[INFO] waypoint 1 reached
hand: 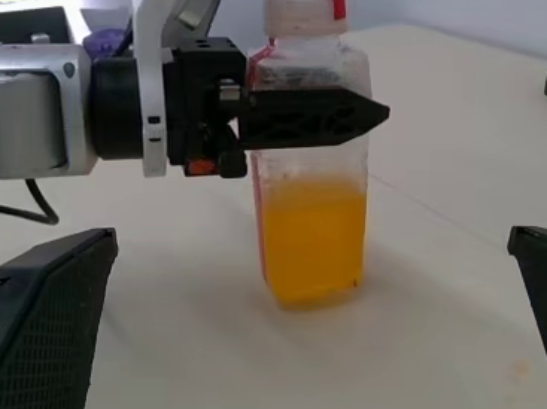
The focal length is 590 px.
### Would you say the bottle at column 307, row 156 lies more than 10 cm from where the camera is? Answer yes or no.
Yes

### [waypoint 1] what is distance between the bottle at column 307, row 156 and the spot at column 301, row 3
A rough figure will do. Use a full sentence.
The Euclidean distance from the bottle at column 307, row 156 to the spot at column 301, row 3 measures 7 cm.

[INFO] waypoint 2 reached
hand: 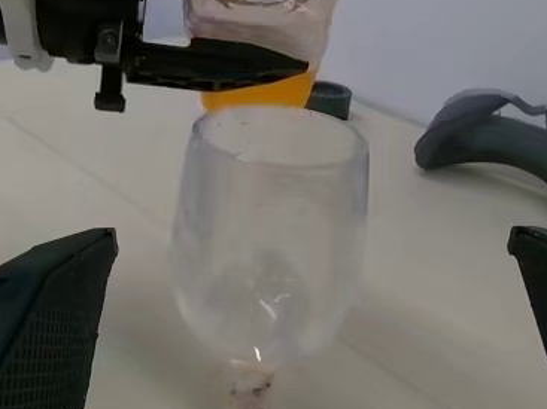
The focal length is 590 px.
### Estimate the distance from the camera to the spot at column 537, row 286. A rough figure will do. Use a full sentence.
The camera is separated from the spot at column 537, row 286 by 10 cm.

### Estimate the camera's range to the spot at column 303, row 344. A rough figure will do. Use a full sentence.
As far as I can tell, the spot at column 303, row 344 is 20 cm from the camera.

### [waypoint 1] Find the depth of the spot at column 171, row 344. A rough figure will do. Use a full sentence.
The spot at column 171, row 344 appears at a camera distance of 30 cm.

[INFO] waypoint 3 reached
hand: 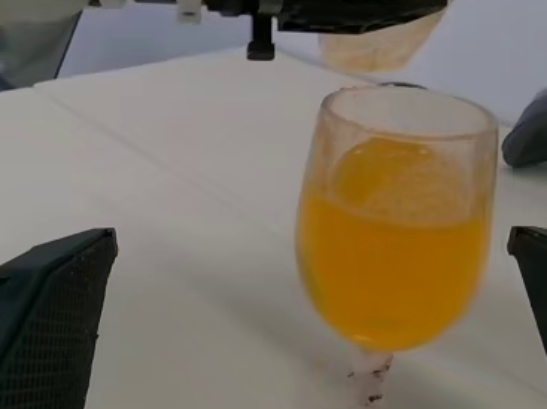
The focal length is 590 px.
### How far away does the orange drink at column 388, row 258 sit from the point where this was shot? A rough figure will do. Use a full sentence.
From the viewpoint of this photo, the orange drink at column 388, row 258 is 18 cm away.

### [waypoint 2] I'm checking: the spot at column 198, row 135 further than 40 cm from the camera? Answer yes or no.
No

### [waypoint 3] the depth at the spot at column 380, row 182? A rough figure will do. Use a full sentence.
The depth of the spot at column 380, row 182 is 18 cm.

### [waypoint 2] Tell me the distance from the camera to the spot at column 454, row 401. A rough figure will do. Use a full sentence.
Measured from the camera, the spot at column 454, row 401 is 33 cm away.

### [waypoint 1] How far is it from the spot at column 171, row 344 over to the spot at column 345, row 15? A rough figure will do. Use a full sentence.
A straight line from the spot at column 171, row 344 to the spot at column 345, row 15 would be 18 cm long.

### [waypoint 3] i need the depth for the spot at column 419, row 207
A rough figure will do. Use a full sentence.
The range from the camera to the spot at column 419, row 207 is 18 cm.

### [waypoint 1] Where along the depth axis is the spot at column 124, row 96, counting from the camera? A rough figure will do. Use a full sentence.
The spot at column 124, row 96 is at a depth of 25 cm.

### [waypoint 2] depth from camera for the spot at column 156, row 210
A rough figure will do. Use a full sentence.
The distance between the lens and the spot at column 156, row 210 is 46 cm.

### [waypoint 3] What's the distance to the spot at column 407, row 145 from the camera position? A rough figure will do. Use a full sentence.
The distance between the lens and the spot at column 407, row 145 is 17 cm.

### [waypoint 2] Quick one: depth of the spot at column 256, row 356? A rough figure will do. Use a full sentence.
The spot at column 256, row 356 is at a depth of 20 cm.

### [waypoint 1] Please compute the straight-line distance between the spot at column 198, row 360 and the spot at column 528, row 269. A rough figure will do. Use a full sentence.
Taking depth into account, the spot at column 198, row 360 and the spot at column 528, row 269 are 22 cm apart.

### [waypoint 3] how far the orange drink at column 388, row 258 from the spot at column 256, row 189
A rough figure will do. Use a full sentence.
Taking depth into account, the orange drink at column 388, row 258 and the spot at column 256, row 189 are 32 cm apart.

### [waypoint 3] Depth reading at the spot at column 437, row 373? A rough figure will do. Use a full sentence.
As far as I can tell, the spot at column 437, row 373 is 32 cm from the camera.

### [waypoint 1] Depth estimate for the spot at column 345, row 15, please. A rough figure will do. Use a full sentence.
The camera sees the spot at column 345, row 15 at a depth of 26 cm.

